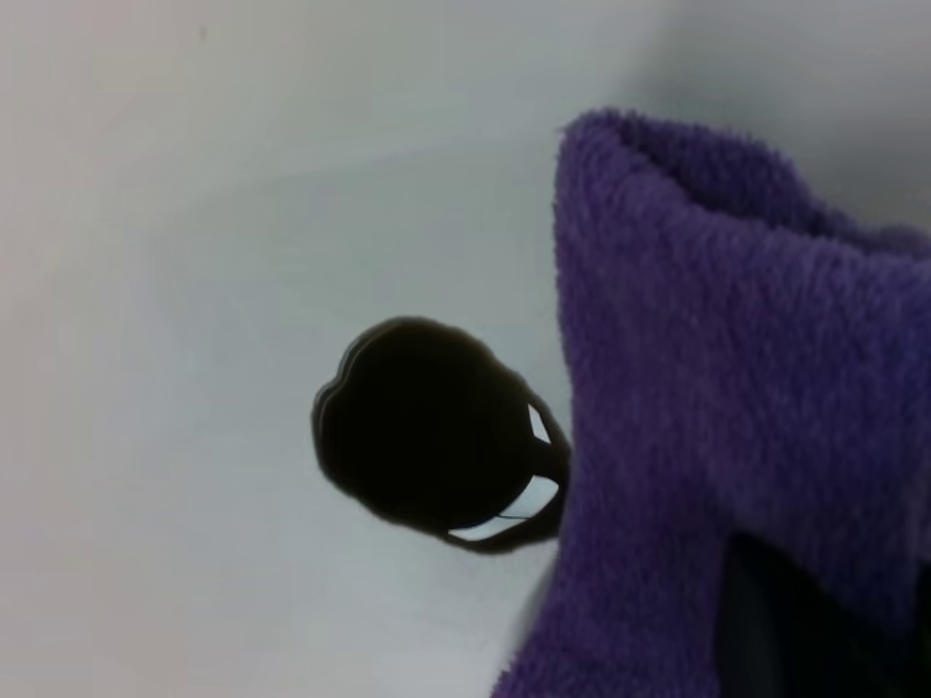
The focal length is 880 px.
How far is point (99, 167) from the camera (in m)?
0.188
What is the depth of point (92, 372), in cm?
19.2
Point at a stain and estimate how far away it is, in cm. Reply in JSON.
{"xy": [424, 438], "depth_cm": 17.6}
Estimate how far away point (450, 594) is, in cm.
17.6
